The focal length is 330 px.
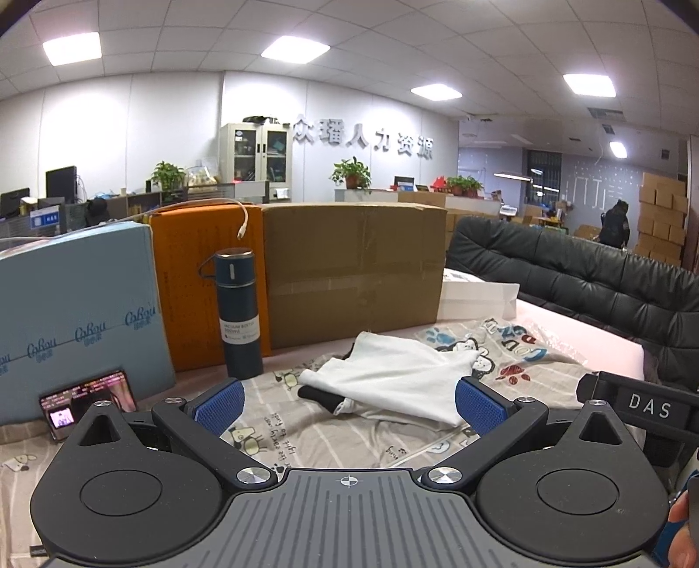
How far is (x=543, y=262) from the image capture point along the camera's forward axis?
1.667 m

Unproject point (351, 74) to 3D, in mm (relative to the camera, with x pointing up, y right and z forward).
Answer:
(3367, 4, 4029)

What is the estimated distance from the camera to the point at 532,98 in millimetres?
3764

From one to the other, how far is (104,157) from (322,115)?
327.4 cm

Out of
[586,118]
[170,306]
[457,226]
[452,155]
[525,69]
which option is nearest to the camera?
[170,306]

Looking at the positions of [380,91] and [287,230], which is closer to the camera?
[287,230]

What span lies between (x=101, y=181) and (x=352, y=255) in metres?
4.396

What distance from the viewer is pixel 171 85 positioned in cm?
327.6

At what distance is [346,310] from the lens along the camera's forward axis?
653 millimetres

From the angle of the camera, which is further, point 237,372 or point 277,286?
point 277,286

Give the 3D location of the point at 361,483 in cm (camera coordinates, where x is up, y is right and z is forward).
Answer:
(-3.7, 0.2, 6.0)

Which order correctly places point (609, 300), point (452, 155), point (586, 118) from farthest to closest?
point (452, 155), point (586, 118), point (609, 300)

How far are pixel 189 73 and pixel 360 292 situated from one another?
15.493 ft

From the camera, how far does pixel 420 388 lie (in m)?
0.459

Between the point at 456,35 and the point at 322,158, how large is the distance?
281.0 cm

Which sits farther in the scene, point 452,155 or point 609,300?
point 452,155

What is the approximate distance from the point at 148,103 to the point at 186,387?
4595mm

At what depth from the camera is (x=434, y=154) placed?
593.8cm

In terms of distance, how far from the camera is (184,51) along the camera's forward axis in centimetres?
272.3

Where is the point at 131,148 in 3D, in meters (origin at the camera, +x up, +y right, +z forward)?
(2.029, -2.883, 3.281)

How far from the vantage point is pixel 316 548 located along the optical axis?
0.043 metres

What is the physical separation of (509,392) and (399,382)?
18.4cm

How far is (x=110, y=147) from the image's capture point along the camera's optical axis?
3.100 meters
